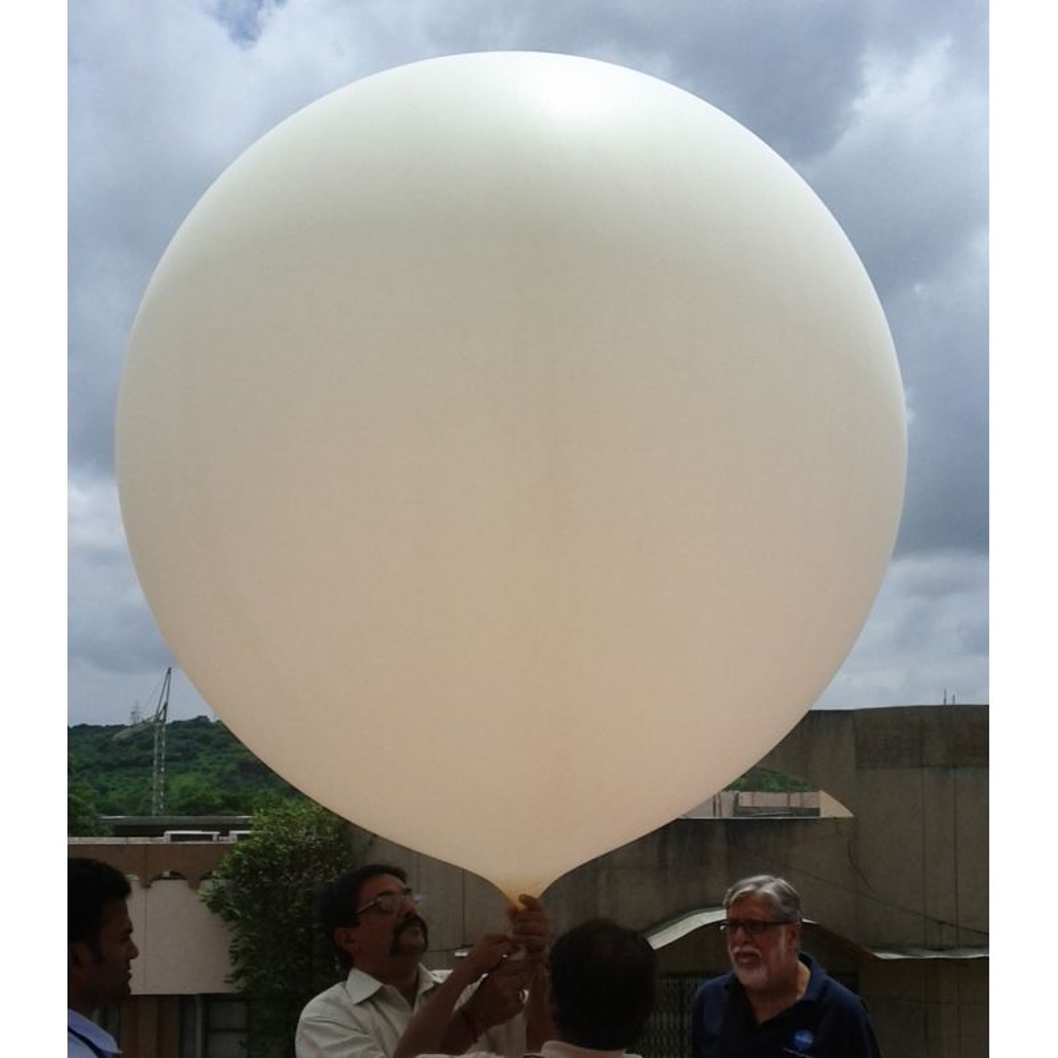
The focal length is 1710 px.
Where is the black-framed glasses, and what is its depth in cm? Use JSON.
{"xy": [747, 926], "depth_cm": 341.0}
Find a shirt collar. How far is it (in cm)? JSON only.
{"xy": [372, 985], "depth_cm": 326.0}
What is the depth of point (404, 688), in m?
2.652
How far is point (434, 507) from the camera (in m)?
2.564
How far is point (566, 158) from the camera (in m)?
2.665
